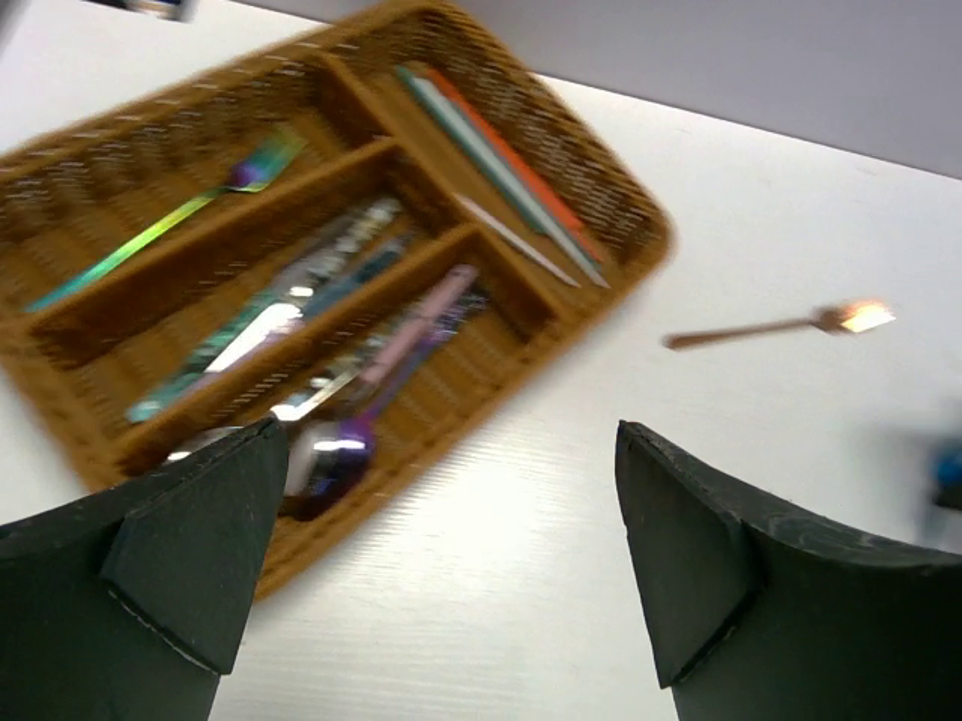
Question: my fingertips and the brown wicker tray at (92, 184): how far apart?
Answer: 357mm.

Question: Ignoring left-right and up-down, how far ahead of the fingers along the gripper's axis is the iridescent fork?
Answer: 317mm.

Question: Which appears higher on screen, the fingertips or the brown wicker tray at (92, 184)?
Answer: The brown wicker tray at (92, 184).

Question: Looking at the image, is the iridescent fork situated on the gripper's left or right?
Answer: Left.

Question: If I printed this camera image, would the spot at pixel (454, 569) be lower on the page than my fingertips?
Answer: Yes.

